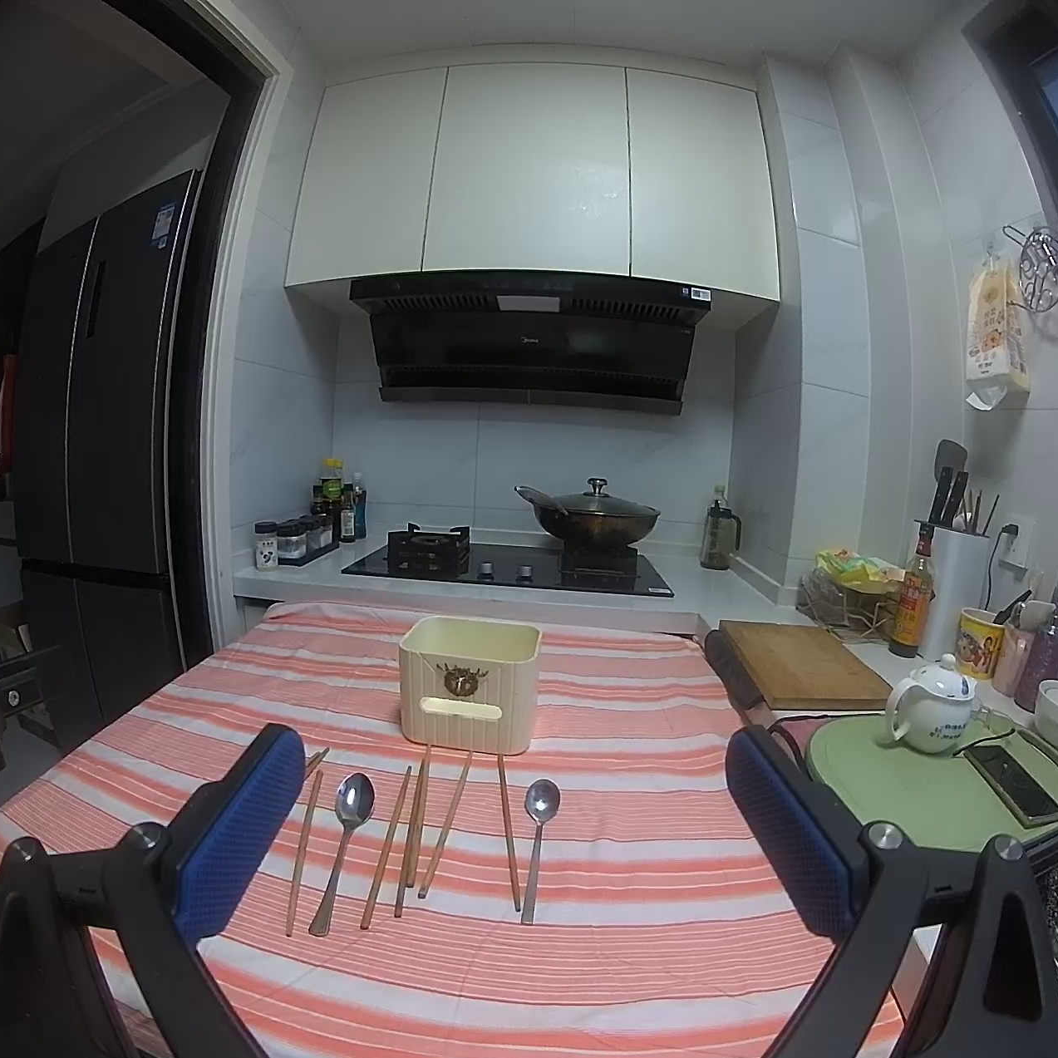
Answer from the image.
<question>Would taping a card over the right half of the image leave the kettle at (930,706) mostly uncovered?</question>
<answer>No.</answer>
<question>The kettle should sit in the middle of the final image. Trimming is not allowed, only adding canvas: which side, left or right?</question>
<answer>Right.</answer>
